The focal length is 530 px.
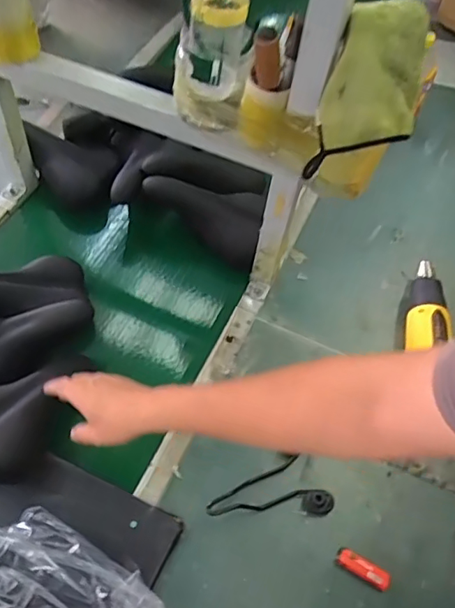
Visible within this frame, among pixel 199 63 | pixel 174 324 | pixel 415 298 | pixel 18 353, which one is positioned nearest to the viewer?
pixel 199 63

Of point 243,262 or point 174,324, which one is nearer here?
point 243,262

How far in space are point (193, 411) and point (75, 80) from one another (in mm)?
601

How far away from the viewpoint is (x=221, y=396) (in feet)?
1.764

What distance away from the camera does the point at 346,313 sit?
97.4cm

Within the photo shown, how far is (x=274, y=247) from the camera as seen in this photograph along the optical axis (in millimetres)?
917

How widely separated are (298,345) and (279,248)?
0.174 metres

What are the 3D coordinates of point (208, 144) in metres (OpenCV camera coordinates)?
(-0.030, -0.240, 0.822)

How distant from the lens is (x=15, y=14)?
0.811 m

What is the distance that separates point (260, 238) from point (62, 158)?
44.0 centimetres

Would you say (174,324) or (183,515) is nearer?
(183,515)

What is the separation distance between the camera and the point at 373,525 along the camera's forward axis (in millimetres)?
775

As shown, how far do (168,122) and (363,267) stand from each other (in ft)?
1.507

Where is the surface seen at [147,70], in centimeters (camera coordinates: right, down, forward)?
(-17.7, -51.0, 119.4)

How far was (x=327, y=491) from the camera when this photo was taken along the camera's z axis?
78.9cm

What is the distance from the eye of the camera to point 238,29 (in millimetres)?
700

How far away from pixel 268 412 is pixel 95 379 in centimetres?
22.5

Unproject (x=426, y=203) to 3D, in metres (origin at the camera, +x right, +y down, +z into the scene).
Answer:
(0.418, -0.208, 1.158)

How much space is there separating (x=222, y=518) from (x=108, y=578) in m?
0.197

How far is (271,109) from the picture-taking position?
0.710 m

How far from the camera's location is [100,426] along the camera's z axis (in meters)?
0.592

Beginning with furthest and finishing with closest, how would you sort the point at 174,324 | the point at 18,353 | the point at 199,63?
the point at 174,324 > the point at 18,353 > the point at 199,63

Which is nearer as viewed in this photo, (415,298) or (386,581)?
(386,581)
